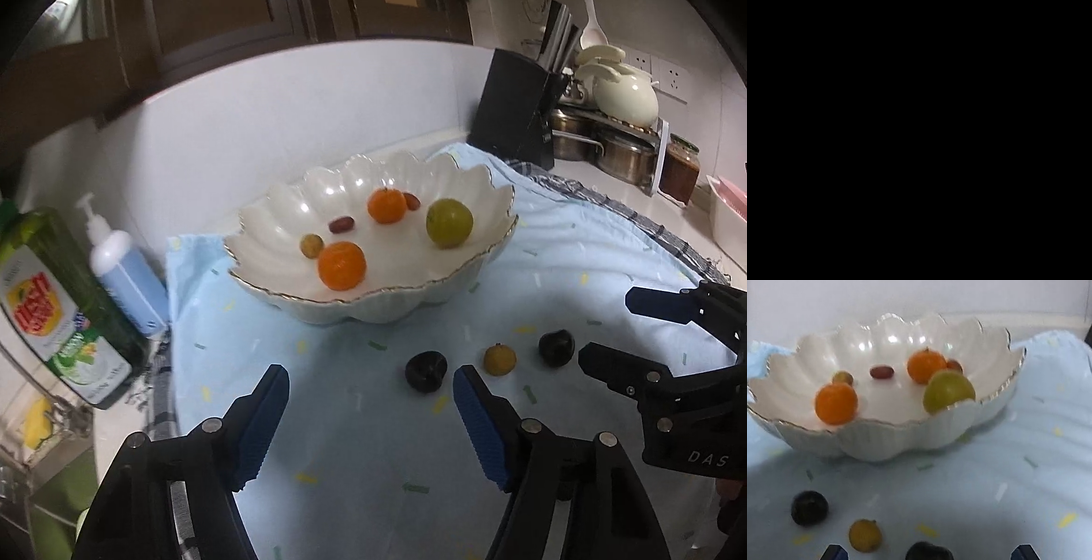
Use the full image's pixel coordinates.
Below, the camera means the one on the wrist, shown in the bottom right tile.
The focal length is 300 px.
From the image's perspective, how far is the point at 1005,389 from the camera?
22.3 centimetres

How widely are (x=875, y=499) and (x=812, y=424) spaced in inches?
4.83

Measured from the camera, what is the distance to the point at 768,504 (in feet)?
0.72

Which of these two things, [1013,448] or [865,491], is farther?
[1013,448]

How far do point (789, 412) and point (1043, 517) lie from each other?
0.868 ft

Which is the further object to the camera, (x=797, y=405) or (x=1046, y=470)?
(x=797, y=405)

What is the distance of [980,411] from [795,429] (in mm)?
132

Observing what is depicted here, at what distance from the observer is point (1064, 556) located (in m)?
0.16

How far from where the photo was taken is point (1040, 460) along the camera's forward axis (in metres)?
0.24

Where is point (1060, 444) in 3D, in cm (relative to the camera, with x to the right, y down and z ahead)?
(13.2, 1.9, 25.6)

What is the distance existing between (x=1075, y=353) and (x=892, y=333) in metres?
0.27

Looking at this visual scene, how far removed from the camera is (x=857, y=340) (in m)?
0.41

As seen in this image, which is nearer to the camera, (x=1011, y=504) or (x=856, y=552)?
(x=856, y=552)

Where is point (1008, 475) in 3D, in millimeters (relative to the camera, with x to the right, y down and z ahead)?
(71, 44, 227)

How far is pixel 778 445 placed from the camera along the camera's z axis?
0.941 feet

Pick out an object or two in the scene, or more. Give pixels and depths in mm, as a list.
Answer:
- white scalloped bowl (886,445): 207 mm
- small yellow-orange fruit (865,535): 175 mm
- dark plum (809,507): 196 mm

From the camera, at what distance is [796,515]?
196 mm

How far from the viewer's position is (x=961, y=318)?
44.8 cm
